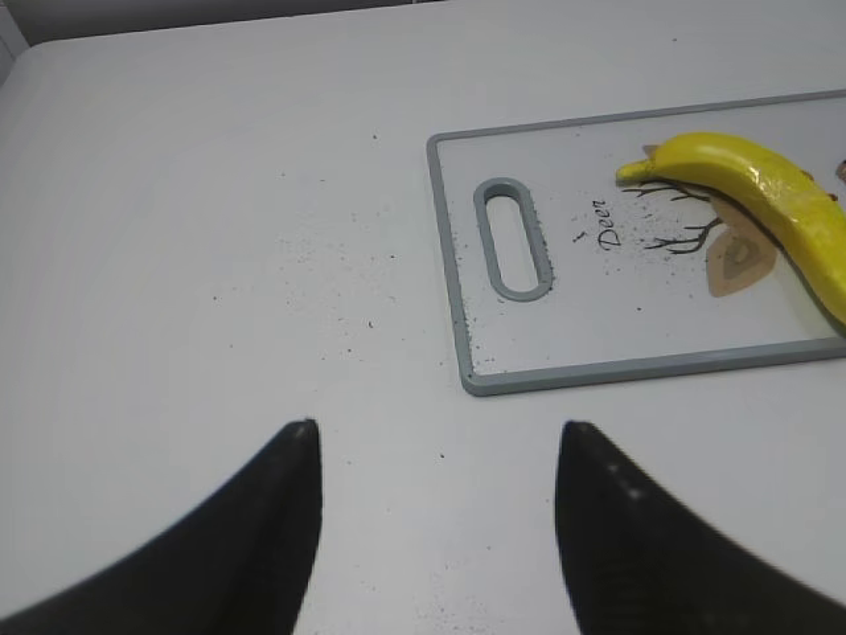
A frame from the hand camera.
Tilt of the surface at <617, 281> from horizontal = 0 degrees
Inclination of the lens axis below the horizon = 54 degrees
